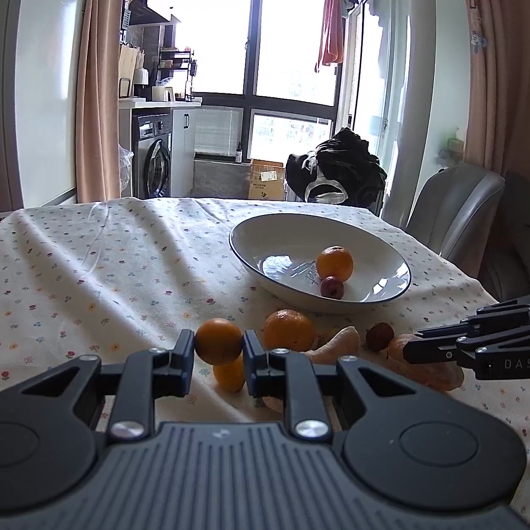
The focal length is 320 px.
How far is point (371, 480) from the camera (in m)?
0.042
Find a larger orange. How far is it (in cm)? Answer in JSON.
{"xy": [287, 328], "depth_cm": 22.2}
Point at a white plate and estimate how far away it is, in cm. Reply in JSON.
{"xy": [278, 248], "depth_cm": 38.3}
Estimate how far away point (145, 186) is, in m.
1.782
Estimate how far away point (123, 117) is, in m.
1.448
